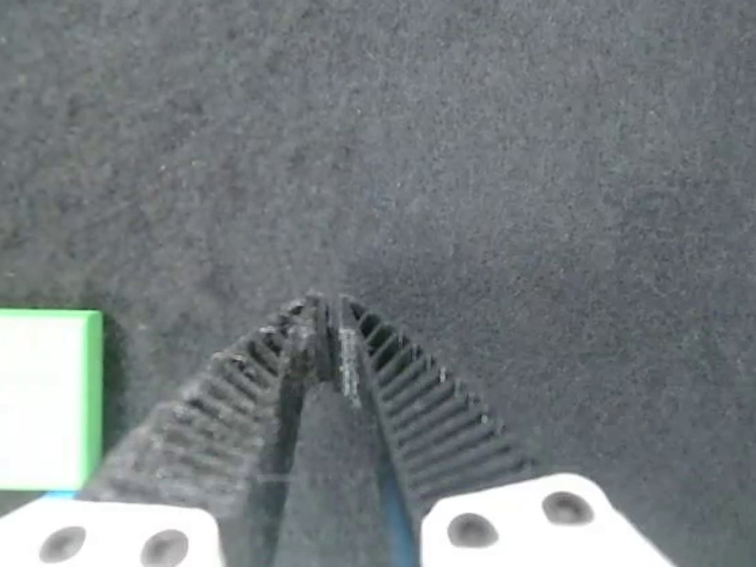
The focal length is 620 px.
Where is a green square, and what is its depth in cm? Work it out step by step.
Location: (21, 399)
Edge pixels: (27, 309), (27, 490)
Apparent span = 490 - 309 = 181 px
Physical span: about 3.5 cm
Depth = focal length * physical span / apparent span = 620 * 3.5 / 181 = 12.0 cm
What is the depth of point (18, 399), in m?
0.12
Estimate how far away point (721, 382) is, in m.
0.14
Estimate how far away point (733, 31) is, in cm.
13.8
